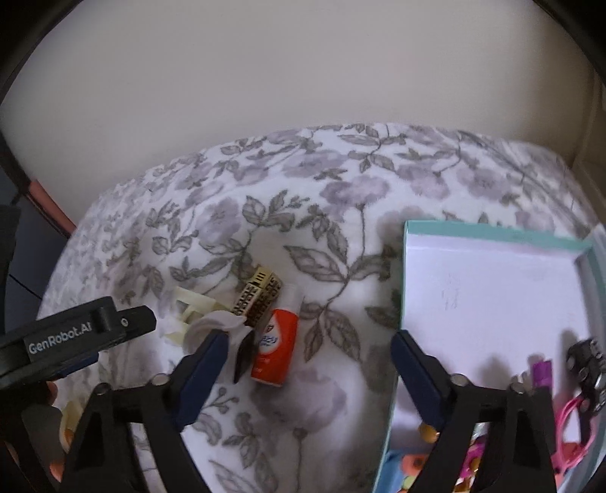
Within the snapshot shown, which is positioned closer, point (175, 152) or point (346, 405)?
point (346, 405)

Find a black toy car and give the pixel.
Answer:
(585, 360)

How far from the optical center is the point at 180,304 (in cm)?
20.5

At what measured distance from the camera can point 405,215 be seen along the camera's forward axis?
0.195 m

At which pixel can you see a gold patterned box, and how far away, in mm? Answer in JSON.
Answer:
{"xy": [260, 296], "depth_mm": 169}

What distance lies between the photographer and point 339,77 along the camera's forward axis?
25.1 cm

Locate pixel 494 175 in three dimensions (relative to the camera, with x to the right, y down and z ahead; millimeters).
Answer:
(223, -110, 196)

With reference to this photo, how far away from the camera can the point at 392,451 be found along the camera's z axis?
0.325 feet

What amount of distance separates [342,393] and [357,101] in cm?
36.1

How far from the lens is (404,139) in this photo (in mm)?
256

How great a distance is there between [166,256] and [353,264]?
217 mm

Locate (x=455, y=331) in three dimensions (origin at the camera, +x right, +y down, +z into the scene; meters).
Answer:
(0.103, 0.044, 0.134)

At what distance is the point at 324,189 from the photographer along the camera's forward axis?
0.234 m

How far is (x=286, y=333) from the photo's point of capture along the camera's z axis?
0.150 m

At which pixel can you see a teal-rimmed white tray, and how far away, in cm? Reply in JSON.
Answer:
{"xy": [492, 231], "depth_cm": 13.9}

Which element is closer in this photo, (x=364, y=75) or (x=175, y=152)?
(x=364, y=75)

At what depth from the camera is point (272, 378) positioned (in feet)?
0.445

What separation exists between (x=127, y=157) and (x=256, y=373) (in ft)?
2.102

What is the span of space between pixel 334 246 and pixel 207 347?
0.135 meters

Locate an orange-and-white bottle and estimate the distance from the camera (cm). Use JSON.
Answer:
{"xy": [275, 345], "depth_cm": 14.4}

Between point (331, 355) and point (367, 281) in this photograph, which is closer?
point (331, 355)
